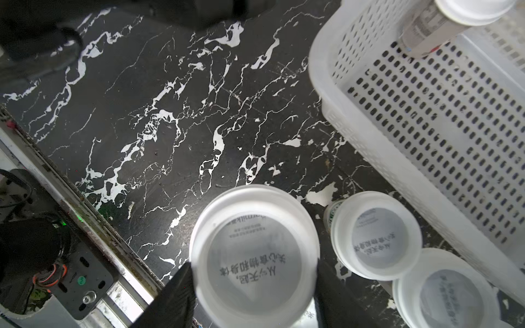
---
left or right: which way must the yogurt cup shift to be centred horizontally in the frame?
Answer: left
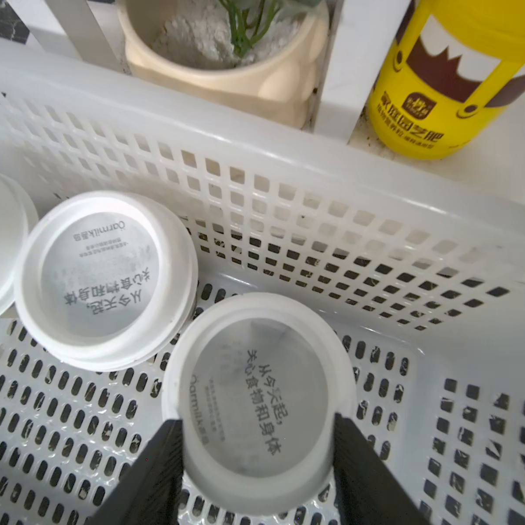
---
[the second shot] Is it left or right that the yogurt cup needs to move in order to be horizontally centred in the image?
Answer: right
